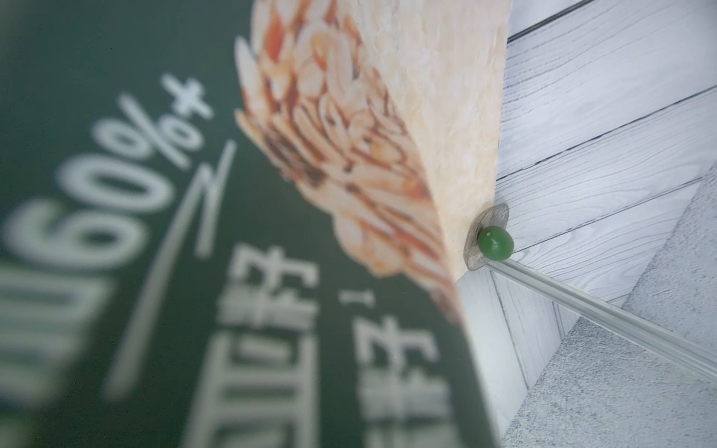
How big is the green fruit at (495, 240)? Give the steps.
True span ≈ 6.6 cm
Edge pixels: (495, 226), (495, 260)
Span in the image = 260 - 226 = 34 px
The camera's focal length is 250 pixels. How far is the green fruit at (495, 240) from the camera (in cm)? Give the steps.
Depth = focal length * true span / span in the image = 250 * 6.6 / 34 = 48.5 cm
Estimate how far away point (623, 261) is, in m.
0.451
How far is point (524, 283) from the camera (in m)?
0.550
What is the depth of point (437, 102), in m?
0.331
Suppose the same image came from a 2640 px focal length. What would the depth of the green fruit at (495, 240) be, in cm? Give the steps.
Depth = focal length * true span / span in the image = 2640 * 6.6 / 34 = 512.5 cm
